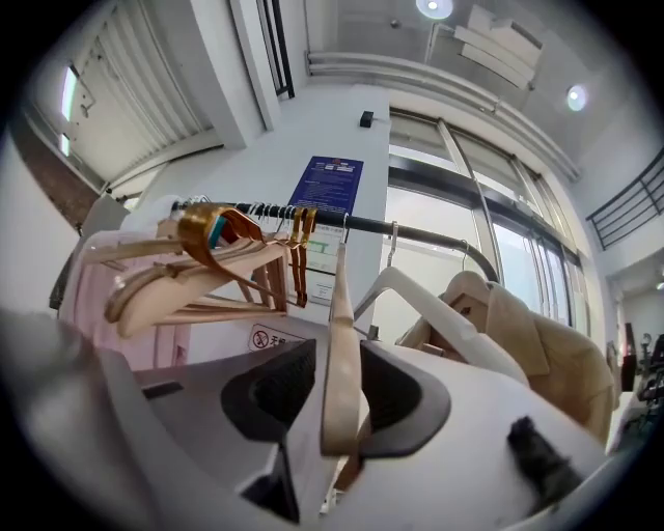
| depth at pixel (397, 165) | 114.9 centimetres. |
| depth at pixel (411, 193) | 120.6 centimetres. |
| depth at pixel (347, 219) | 28.7 centimetres. |
| depth at pixel (248, 323) | 55.2 centimetres. |
| depth at pixel (360, 124) | 96.5 centimetres. |
| depth at pixel (409, 246) | 100.6 centimetres. |
| depth of pixel (325, 261) | 58.7 centimetres. |
| range pixel (409, 246) to pixel (411, 193) | 55.3 centimetres. |
